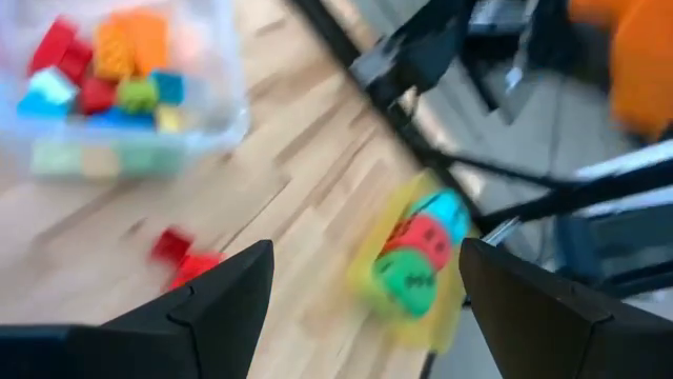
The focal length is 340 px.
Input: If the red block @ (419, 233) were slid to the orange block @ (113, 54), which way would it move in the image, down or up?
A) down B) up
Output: B) up
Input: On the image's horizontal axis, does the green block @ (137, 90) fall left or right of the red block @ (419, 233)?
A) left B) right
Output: A) left
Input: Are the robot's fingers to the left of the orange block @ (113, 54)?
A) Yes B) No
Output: B) No
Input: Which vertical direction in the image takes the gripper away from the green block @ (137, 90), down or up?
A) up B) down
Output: B) down
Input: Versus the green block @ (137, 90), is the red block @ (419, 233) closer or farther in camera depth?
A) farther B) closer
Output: A) farther
